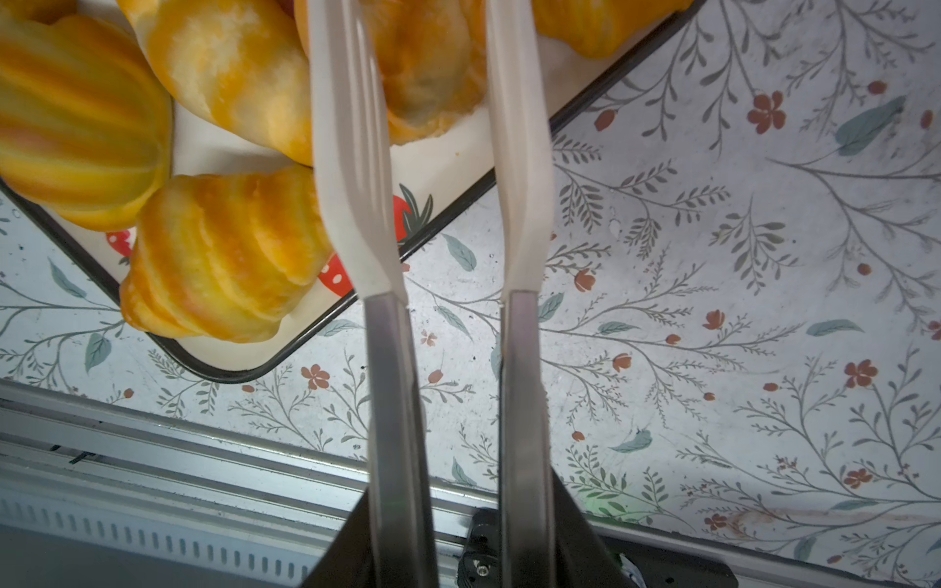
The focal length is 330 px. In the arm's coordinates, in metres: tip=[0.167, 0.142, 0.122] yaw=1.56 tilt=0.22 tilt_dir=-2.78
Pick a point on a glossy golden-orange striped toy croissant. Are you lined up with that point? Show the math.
Glossy golden-orange striped toy croissant: at (233, 250)
Going straight down, the gripper lands at: (478, 323)
Error right in the image: about -0.107 m
Error up in the image: about 0.049 m
Image right, in the arm's axes = (cos(yaw), sin(yaw)) = (cos(1.56), sin(1.56)) = (0.011, 1.000)
Image up, in the arm's axes = (-sin(yaw), cos(yaw)) = (-1.000, 0.011)
Move = error right * image right + error up * image up = -0.107 * (0.011, 1.000) + 0.049 * (-1.000, 0.011) = (-0.050, -0.106) m
New position = tip + move = (0.167, 0.142) + (-0.050, -0.106) = (0.117, 0.036) m
Length of the move = sqrt((-0.050)^2 + (-0.106)^2) = 0.117 m
Lined up (within 0.02 m)? 0.117 >= 0.02, so no
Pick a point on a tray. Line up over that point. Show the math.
Tray: at (439, 180)
Going straight down, the gripper lands at: (478, 323)
Error right in the image: about -0.021 m
Error up in the image: about 0.078 m
Image right, in the arm's axes = (cos(yaw), sin(yaw)) = (cos(1.56), sin(1.56)) = (0.011, 1.000)
Image up, in the arm's axes = (-sin(yaw), cos(yaw)) = (-1.000, 0.011)
Move = error right * image right + error up * image up = -0.021 * (0.011, 1.000) + 0.078 * (-1.000, 0.011) = (-0.078, -0.020) m
New position = tip + move = (0.167, 0.142) + (-0.078, -0.020) = (0.089, 0.122) m
Length of the move = sqrt((-0.078)^2 + (-0.020)^2) = 0.081 m
Lined up before moving (within 0.02 m)? 0.081 >= 0.02, so no
